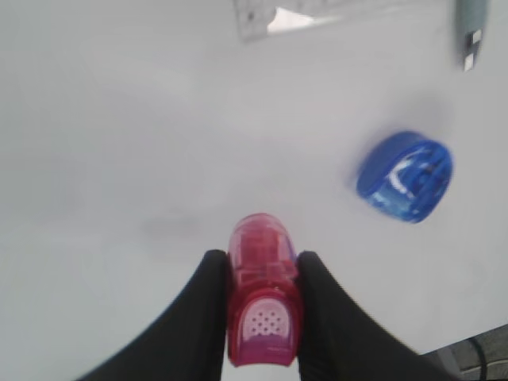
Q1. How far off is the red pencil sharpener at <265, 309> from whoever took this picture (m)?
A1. 0.092 metres

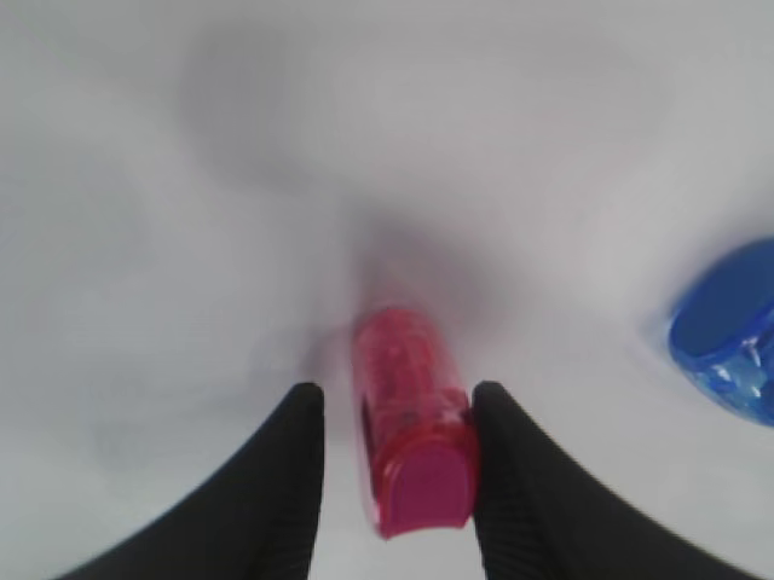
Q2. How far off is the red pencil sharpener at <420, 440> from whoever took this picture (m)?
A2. 0.093 metres

